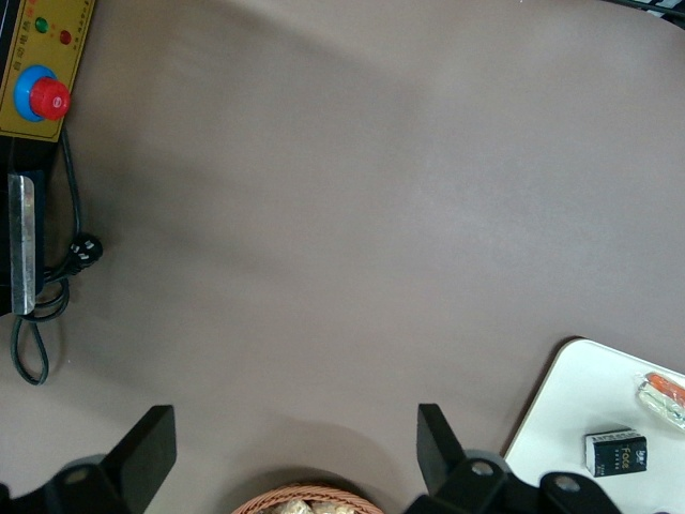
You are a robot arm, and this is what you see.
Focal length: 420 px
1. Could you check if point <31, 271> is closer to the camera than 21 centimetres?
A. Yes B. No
B
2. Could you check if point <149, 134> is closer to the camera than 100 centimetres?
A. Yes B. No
A
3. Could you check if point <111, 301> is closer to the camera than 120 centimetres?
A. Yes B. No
A
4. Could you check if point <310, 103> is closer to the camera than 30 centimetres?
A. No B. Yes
A
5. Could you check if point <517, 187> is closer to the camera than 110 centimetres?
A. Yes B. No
A
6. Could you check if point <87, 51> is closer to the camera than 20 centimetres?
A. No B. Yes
A
